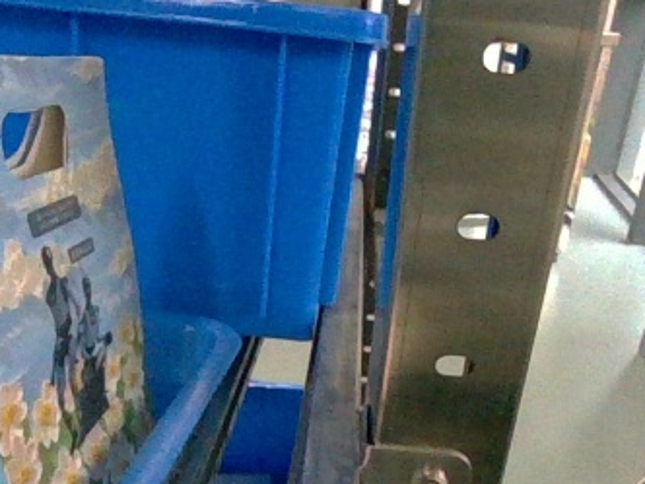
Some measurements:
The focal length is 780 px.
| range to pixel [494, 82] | 22.3 cm |
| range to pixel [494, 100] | 22.5 cm |
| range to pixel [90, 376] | 26.7 cm |
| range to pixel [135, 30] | 37.7 cm |
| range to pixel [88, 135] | 27.8 cm |
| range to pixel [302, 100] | 38.5 cm |
